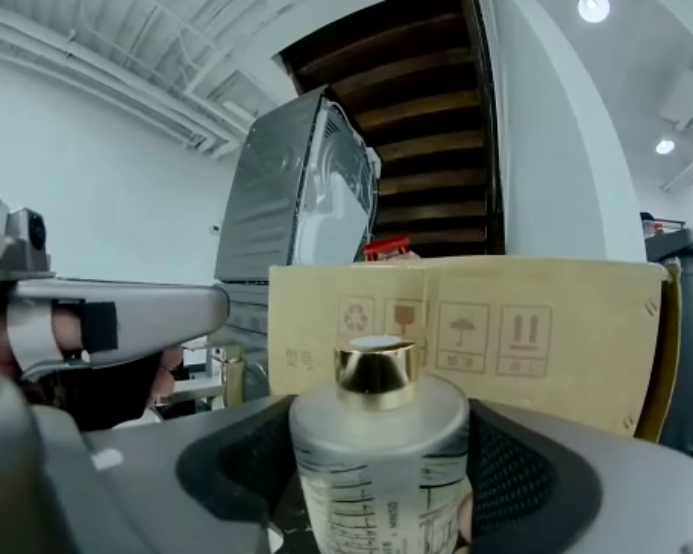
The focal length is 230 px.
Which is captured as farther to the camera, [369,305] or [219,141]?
[219,141]

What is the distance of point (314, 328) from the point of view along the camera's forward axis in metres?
0.29

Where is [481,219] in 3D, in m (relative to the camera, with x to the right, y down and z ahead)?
(1.049, -0.472, 1.587)

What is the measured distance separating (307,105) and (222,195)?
189.3 cm

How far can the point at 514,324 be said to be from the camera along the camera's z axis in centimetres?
17.1

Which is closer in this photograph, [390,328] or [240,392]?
[390,328]

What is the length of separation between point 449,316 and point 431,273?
0.150 ft

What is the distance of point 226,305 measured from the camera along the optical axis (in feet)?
0.39

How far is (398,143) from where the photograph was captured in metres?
1.52

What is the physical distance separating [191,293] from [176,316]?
0.01m

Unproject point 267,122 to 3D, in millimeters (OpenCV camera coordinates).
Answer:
(-382, -709, 950)

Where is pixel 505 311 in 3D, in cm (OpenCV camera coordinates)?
(14.4, 3.1, 17.6)

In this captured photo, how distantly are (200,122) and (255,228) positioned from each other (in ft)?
5.55

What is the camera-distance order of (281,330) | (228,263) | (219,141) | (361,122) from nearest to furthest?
1. (281,330)
2. (228,263)
3. (361,122)
4. (219,141)

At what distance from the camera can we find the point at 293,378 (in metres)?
0.31

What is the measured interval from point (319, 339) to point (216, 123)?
2337 mm

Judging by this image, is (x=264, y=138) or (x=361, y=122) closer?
(x=264, y=138)

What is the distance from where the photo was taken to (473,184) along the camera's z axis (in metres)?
1.42

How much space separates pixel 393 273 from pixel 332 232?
59.4cm

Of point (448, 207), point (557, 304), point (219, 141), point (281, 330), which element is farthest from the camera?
point (219, 141)

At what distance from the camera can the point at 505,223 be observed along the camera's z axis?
5.103 ft

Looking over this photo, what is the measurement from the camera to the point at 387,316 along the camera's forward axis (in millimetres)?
237

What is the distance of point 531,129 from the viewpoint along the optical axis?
65.2 centimetres
